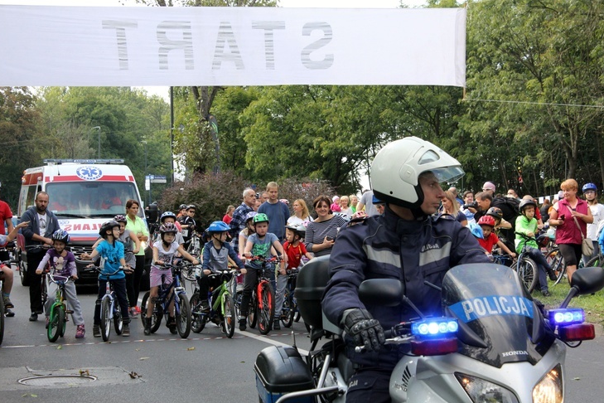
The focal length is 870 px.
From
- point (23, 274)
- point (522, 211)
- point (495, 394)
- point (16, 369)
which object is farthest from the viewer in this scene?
point (23, 274)

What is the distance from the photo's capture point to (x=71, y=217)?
18.6 m

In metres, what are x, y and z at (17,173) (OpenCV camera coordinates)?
(-23.17, -2.26, 71.03)

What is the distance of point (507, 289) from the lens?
3.31 m

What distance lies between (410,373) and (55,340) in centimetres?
886

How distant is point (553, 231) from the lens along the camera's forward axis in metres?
19.7

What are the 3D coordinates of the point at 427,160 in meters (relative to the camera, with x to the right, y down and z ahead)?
(0.57, -0.18, 3.91)

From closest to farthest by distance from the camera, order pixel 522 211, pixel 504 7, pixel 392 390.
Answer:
pixel 392 390
pixel 522 211
pixel 504 7

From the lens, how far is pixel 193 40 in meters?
10.2

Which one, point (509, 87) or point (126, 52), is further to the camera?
point (509, 87)

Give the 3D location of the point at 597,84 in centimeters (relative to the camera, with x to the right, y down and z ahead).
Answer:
(981, -389, 2886)

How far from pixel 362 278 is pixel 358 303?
0.77 ft

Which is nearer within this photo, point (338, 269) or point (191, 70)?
point (338, 269)

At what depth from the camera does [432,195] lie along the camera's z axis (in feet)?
12.9

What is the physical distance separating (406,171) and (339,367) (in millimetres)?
1102

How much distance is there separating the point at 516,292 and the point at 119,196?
1694 centimetres

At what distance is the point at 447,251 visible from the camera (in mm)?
3980

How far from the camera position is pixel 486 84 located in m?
35.3

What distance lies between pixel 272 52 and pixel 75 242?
354 inches

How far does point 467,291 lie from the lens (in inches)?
131

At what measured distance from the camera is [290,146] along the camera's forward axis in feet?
168

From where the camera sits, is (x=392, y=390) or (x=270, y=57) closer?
(x=392, y=390)

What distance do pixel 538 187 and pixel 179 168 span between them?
66.5 feet
